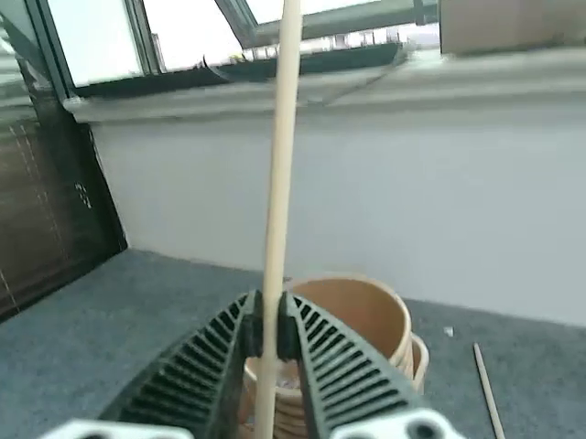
Q1. The surface at (x=336, y=240) — depth?
[A] 508 mm
[B] 112 mm
[C] 238 mm
A1. [A] 508 mm

Q2. Farther one, the surface at (x=259, y=60) or the surface at (x=323, y=232)?
[A] the surface at (x=259, y=60)
[B] the surface at (x=323, y=232)
A2. [B] the surface at (x=323, y=232)

Q3. In this picture, how far from the camera is the surface at (x=372, y=125)?
[A] 421 mm
[B] 808 mm
A3. [A] 421 mm

Q4. For this image, determine the depth of the surface at (x=207, y=83).
[A] 467 mm
[B] 321 mm
[C] 681 mm
A4. [A] 467 mm

Q5. Which is the far one, the surface at (x=372, y=91) or the surface at (x=347, y=172)?
[A] the surface at (x=347, y=172)
[B] the surface at (x=372, y=91)
A5. [A] the surface at (x=347, y=172)

